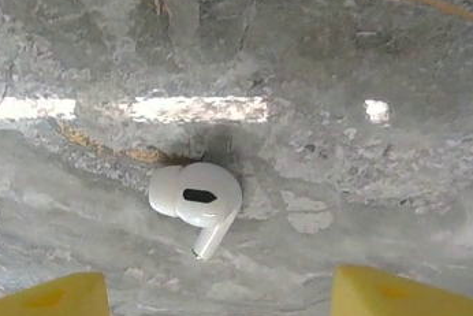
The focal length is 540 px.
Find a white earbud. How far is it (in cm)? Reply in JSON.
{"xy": [201, 193], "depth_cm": 12.7}
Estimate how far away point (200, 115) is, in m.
0.128
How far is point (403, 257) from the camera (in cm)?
14.9
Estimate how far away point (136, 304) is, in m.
0.165
